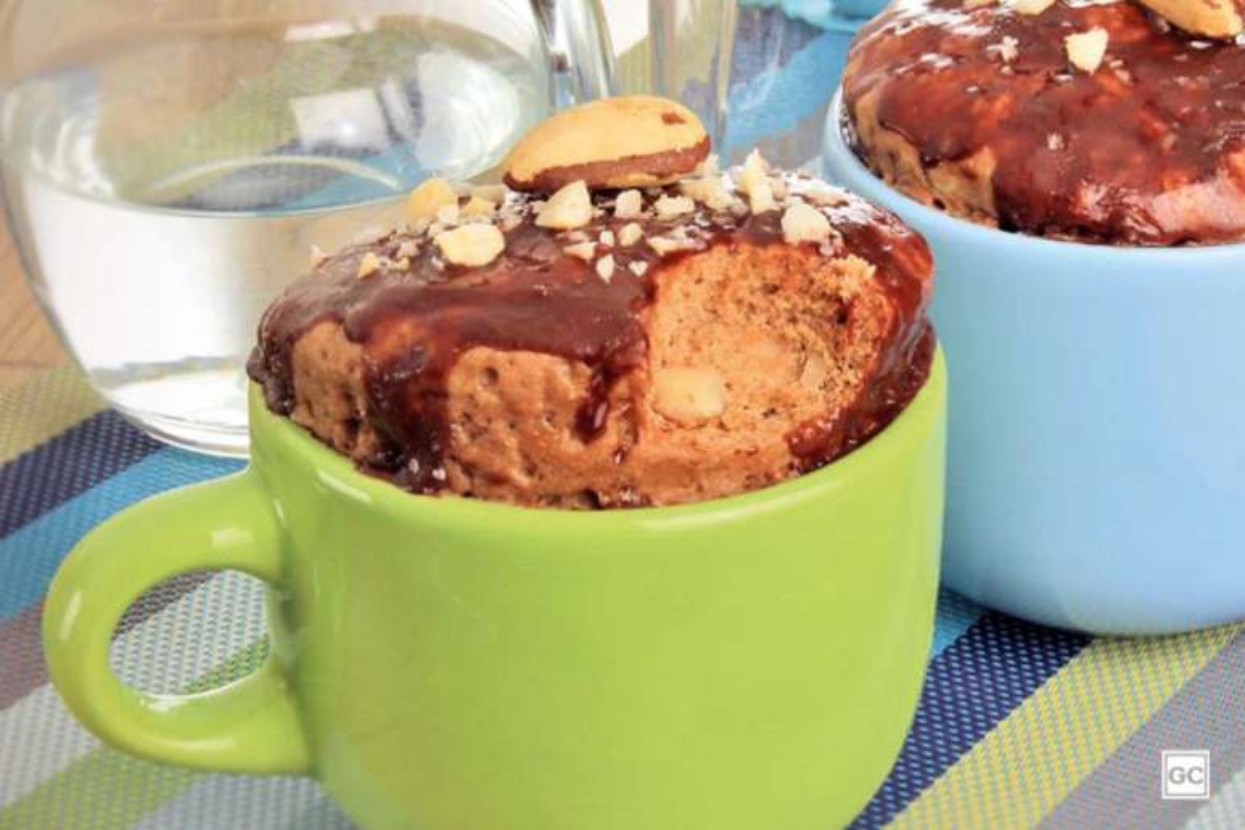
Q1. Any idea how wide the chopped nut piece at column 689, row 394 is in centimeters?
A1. 1.0 cm

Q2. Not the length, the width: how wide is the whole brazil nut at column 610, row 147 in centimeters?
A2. 1.4 cm

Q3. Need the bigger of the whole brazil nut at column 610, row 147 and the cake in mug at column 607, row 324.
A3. The cake in mug

